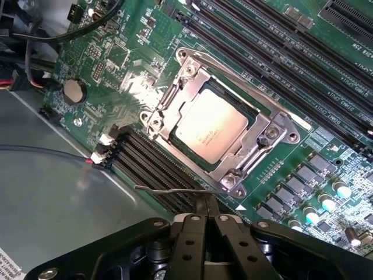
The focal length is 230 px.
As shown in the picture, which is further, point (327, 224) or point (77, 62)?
point (77, 62)

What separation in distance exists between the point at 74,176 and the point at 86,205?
29mm

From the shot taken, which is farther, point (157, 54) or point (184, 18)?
point (157, 54)

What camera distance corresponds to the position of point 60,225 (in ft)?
0.483

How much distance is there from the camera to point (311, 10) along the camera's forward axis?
132 mm

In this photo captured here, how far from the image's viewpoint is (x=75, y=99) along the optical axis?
0.198 meters

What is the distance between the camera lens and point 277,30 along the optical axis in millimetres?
138

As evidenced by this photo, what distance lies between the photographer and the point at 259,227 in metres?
0.103

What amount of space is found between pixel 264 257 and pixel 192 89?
0.375ft

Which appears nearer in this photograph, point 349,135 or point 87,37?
point 349,135

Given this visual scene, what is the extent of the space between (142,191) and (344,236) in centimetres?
15.6

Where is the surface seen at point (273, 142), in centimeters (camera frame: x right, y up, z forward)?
(5.8, 0.0, 15.2)

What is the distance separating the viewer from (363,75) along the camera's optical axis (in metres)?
0.128

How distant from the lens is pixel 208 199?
148 mm

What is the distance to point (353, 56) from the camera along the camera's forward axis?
0.428ft

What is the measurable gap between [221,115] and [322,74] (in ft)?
0.212

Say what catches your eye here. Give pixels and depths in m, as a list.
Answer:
- thin metal lever rod [174, 190]: 0.188 m
- green board [326, 170]: 0.149 m
- cpu [211, 126]: 0.161 m

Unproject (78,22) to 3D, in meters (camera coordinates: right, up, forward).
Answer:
(-0.087, 0.097, 0.184)
